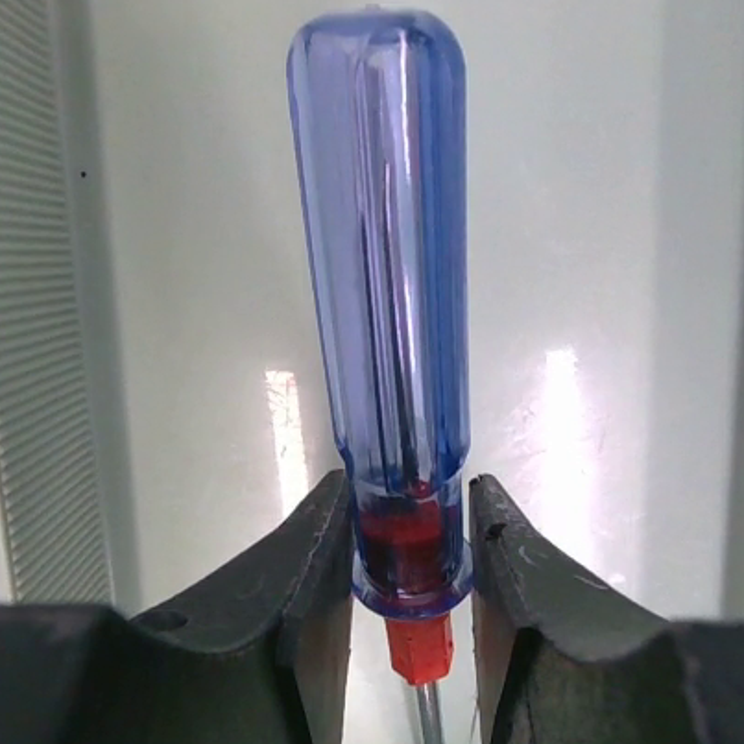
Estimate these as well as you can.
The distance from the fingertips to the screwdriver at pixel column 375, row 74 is 9 centimeters.
